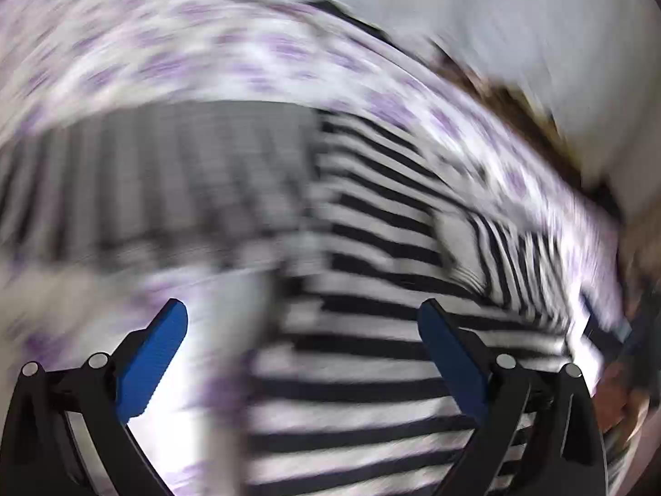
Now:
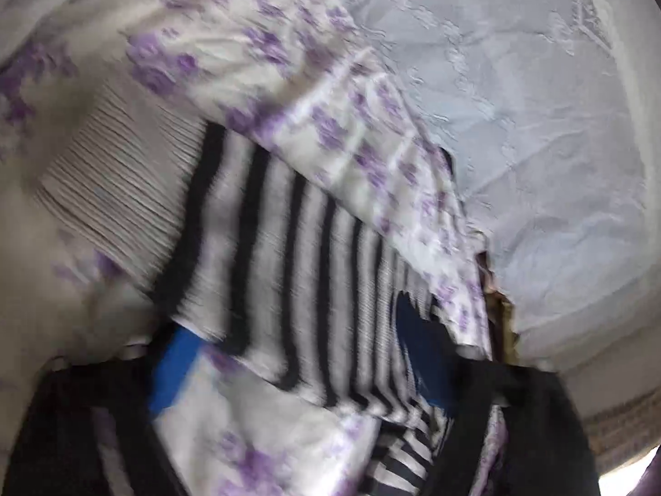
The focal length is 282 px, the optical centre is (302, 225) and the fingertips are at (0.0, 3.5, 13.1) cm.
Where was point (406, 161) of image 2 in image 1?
[224, 33]
